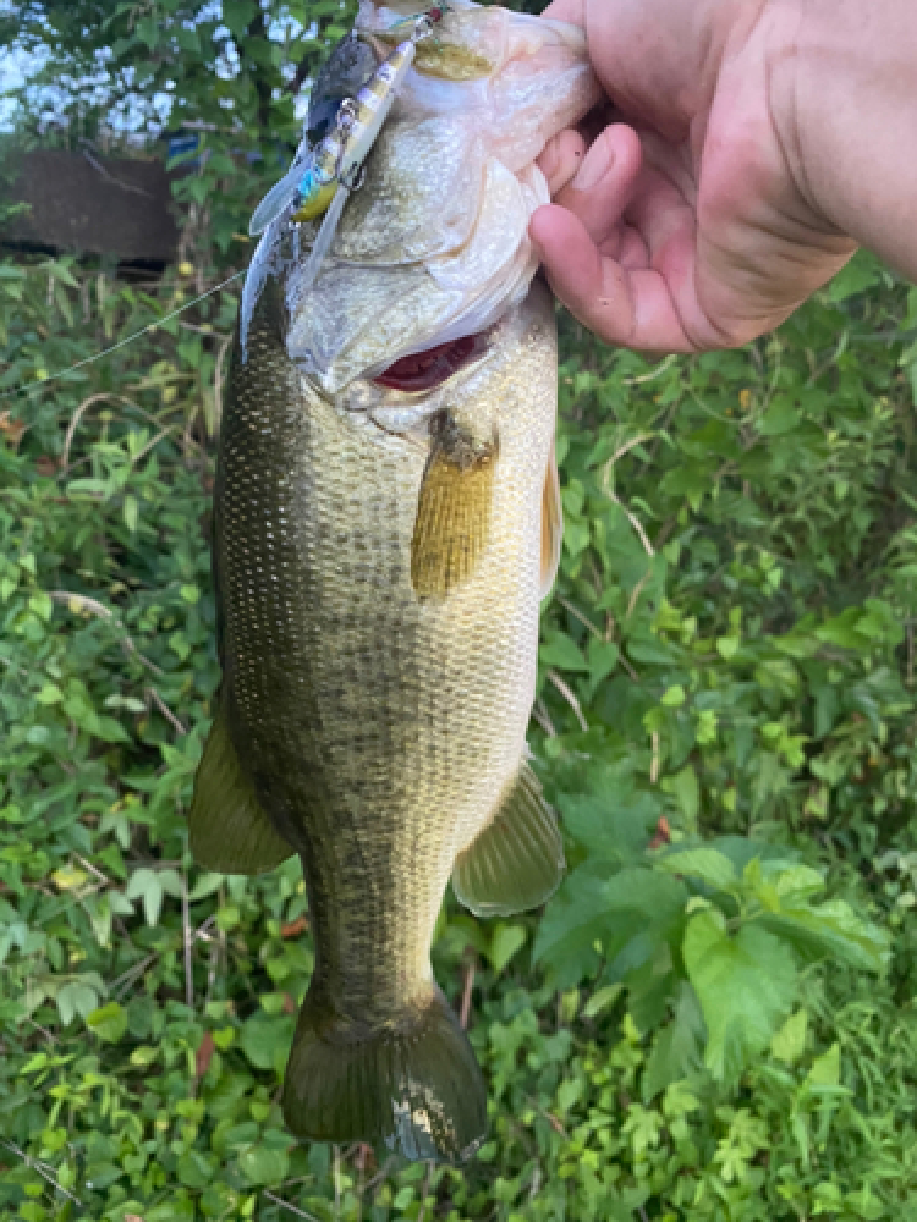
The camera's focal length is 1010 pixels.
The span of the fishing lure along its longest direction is four inches.
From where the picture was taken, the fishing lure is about thirteen inches away.
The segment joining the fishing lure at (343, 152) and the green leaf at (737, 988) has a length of fourteen inches.
